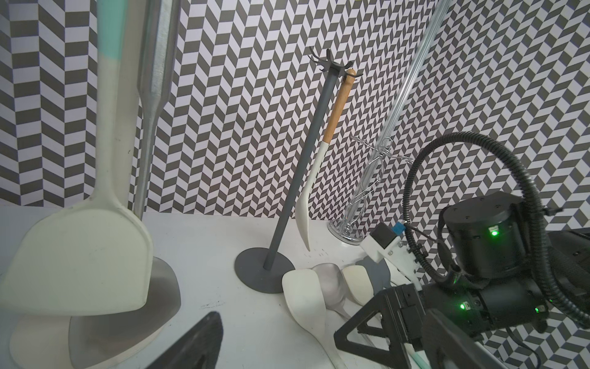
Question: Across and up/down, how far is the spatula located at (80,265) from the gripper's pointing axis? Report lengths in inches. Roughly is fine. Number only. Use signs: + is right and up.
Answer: [-8, -2]

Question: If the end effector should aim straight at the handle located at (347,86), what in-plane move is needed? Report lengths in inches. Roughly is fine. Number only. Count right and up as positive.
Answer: [+2, +3]

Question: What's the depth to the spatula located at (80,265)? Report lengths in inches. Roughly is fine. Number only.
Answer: 7

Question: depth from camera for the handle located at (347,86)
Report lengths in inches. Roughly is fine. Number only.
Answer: 15

